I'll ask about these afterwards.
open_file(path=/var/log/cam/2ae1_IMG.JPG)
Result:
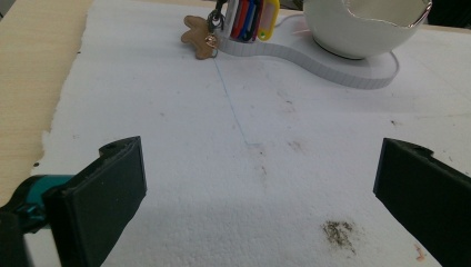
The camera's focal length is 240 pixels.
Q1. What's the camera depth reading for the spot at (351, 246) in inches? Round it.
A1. 6

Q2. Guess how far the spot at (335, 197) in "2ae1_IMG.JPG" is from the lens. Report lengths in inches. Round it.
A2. 7

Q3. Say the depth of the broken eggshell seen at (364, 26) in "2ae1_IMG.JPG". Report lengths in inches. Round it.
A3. 10

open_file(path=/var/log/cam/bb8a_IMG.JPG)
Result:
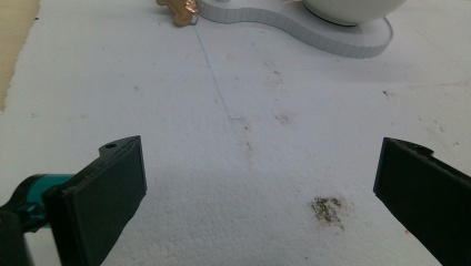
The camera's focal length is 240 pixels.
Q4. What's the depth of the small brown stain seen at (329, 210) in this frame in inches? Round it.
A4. 6

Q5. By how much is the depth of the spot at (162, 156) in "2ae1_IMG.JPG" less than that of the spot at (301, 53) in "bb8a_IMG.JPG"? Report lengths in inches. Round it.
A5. 3

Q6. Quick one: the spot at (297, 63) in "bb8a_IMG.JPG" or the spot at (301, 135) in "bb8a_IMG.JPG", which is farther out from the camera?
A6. spot at (297, 63) in "bb8a_IMG.JPG"

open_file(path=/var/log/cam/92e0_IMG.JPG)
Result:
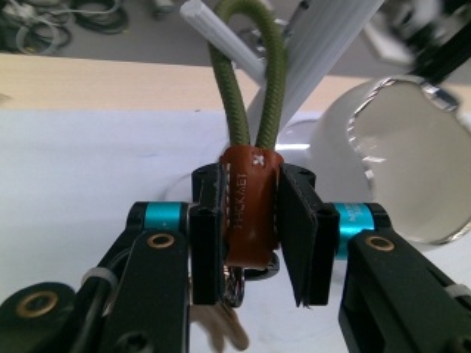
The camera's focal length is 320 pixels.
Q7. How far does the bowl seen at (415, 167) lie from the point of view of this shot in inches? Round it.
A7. 11

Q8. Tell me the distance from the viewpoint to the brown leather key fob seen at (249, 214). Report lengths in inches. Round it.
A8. 4

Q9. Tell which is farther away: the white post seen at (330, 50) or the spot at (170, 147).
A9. spot at (170, 147)

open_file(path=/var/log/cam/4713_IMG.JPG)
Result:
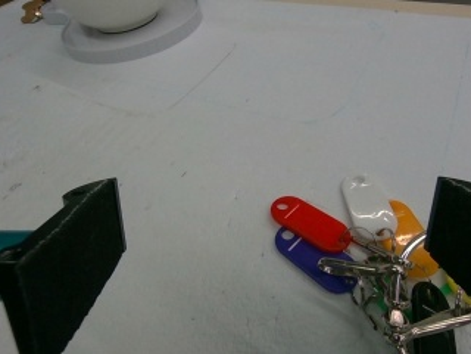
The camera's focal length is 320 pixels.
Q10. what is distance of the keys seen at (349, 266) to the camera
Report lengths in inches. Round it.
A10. 6

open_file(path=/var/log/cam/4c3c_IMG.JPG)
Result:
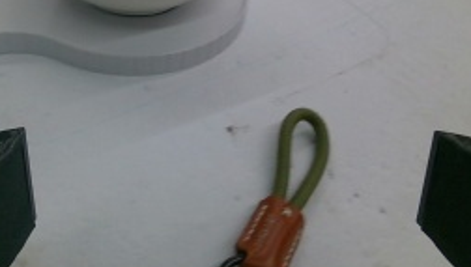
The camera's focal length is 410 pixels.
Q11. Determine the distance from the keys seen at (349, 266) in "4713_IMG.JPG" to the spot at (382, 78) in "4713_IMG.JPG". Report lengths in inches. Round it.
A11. 7

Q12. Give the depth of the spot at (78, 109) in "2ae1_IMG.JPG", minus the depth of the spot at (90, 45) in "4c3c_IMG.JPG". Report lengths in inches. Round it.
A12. -2

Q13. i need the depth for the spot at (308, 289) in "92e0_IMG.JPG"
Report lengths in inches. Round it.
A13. 3

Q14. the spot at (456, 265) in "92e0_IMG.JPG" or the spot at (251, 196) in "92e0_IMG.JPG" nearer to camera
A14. spot at (251, 196) in "92e0_IMG.JPG"

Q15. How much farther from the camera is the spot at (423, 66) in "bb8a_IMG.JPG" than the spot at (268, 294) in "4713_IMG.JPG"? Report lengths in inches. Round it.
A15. 5

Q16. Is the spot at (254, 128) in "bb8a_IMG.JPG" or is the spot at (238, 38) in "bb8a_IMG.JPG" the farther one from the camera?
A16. spot at (238, 38) in "bb8a_IMG.JPG"

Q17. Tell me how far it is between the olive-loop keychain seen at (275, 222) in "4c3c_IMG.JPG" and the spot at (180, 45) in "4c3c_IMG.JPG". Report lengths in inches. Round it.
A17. 5

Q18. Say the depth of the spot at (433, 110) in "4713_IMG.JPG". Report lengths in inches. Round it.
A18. 9

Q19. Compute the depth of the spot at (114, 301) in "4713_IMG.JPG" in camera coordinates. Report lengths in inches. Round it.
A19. 7

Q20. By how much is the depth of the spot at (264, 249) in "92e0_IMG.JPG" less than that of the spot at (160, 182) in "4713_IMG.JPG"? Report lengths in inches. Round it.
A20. 5

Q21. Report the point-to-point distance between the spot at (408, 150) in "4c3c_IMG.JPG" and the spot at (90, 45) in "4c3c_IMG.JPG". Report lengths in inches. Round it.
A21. 8

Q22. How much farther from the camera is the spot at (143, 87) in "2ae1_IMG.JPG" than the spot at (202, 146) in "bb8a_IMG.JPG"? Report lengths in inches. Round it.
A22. 2

